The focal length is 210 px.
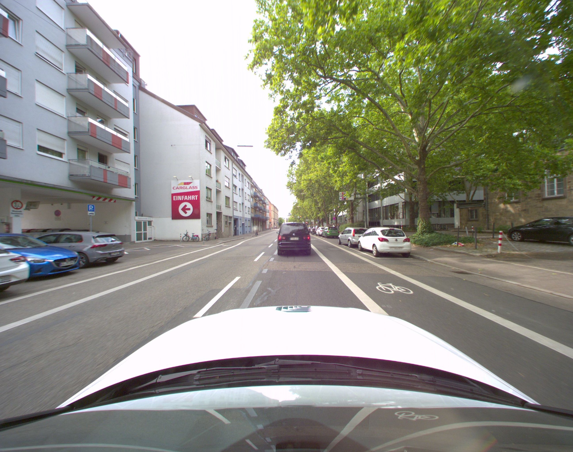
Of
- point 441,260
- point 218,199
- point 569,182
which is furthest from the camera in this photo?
point 218,199

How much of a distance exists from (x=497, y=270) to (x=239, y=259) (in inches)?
377

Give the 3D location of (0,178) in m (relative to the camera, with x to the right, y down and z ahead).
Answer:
(-13.96, -2.19, 10.32)

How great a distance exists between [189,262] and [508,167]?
22763 mm

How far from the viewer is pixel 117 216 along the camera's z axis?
19249 millimetres

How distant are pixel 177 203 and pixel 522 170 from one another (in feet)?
93.1

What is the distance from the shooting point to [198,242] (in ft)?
70.0

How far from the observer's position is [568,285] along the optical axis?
5344 mm

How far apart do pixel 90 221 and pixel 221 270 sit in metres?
19.7

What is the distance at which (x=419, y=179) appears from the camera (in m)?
14.8

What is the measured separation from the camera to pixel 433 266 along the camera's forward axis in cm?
827

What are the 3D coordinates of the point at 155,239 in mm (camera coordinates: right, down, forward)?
(-13957, 1472, 22226)

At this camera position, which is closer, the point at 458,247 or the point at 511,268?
the point at 511,268

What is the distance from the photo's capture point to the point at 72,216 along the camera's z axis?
19263 millimetres

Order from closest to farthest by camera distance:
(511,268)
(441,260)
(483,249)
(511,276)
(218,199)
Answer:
(511,276)
(511,268)
(441,260)
(483,249)
(218,199)

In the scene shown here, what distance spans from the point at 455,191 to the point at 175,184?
45.4m

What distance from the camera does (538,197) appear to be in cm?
2042

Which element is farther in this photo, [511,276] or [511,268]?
[511,268]

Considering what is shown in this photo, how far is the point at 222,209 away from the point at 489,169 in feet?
91.5

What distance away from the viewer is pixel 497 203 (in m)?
24.6

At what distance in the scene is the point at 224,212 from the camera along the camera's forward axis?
30.0 metres

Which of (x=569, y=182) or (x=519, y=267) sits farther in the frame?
(x=569, y=182)

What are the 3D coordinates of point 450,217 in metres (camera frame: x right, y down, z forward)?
(29.11, -1.29, 39.08)
